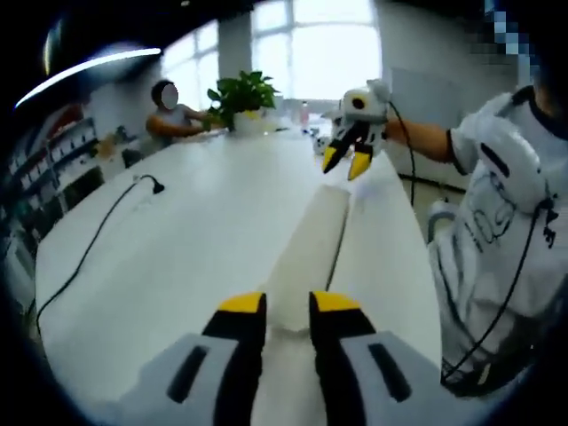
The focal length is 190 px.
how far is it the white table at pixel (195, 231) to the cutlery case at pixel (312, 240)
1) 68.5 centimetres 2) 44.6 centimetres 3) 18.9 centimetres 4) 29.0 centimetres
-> 3
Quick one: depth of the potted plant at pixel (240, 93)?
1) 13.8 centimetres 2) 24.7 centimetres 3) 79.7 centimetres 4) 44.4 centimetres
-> 3
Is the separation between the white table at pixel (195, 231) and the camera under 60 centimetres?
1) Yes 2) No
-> 1
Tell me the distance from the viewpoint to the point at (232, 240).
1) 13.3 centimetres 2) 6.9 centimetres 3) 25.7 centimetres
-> 3
